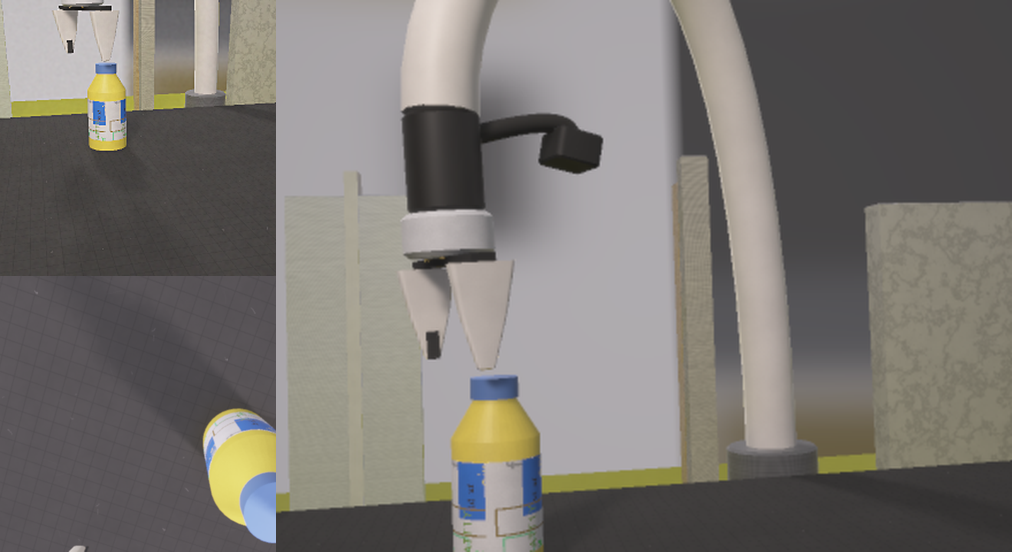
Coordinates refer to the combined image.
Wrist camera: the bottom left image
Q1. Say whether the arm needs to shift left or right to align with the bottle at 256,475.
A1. Right.

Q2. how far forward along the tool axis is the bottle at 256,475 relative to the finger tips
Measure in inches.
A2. 0.8 in.

